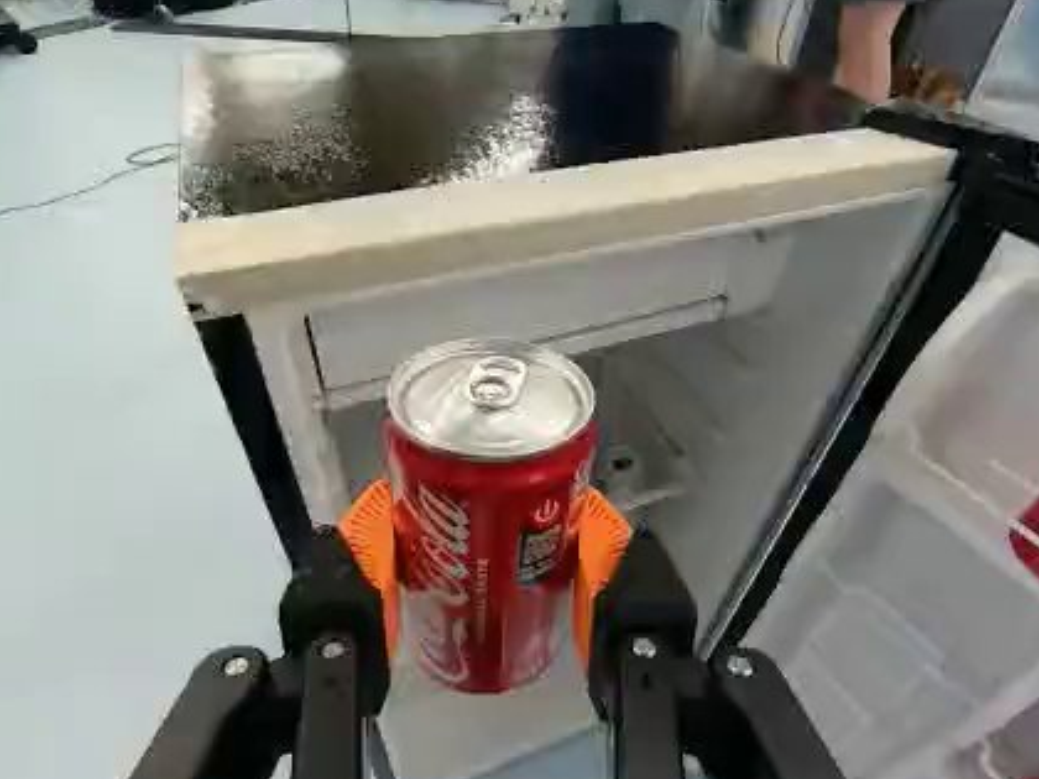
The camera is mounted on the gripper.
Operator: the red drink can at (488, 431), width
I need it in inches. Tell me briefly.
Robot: Measured across, the red drink can at (488, 431) comes to 2 inches.
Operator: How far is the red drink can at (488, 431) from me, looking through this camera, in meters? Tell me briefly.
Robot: The red drink can at (488, 431) sits 0.15 meters from the camera.
